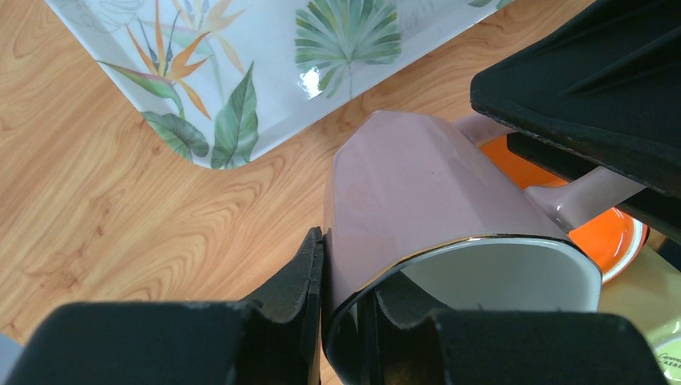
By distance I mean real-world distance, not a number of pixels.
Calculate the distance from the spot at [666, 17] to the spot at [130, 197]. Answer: ~32.6 cm.
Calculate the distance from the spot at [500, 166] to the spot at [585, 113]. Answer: ~14.0 cm.
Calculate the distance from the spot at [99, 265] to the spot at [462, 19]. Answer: ~35.5 cm.
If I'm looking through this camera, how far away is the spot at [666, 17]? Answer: ~9.0 cm.
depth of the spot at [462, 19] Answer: ~21.8 cm.
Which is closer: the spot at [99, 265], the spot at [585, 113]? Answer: The spot at [585, 113].
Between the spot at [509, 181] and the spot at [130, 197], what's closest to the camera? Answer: The spot at [509, 181].
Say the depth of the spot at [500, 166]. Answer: ~23.0 cm.
